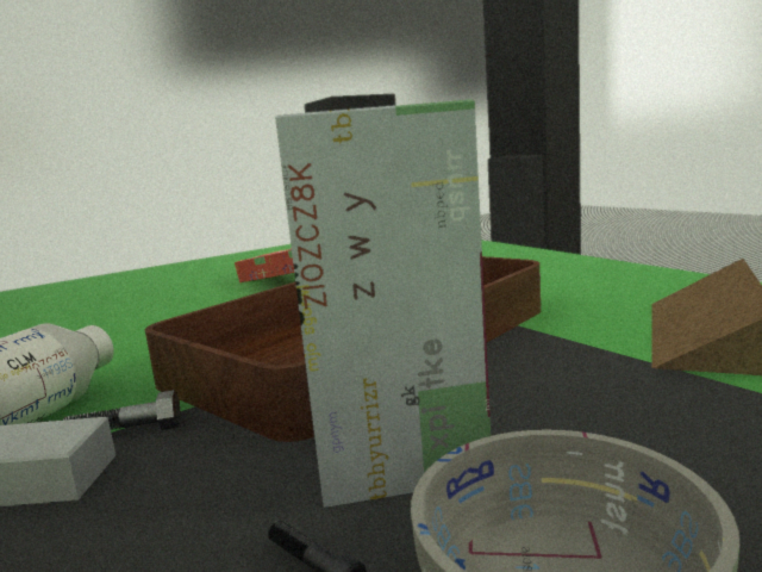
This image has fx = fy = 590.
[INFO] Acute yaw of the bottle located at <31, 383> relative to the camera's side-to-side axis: 71 deg
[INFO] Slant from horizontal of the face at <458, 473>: 86 deg
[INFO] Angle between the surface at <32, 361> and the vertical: 34 deg
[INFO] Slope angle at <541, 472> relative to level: 79 deg
